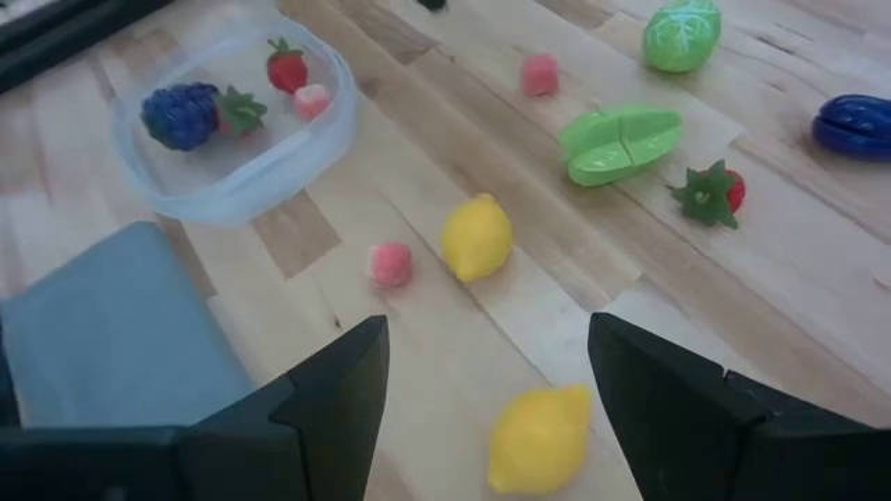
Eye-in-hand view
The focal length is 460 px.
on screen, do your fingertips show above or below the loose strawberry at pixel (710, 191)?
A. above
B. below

B

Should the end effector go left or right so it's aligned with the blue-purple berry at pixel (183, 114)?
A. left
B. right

A

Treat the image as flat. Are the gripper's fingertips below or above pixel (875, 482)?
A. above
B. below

A

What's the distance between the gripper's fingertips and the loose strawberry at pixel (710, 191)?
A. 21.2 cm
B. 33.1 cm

A

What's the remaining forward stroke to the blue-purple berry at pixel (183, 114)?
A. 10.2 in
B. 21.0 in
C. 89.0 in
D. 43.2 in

A

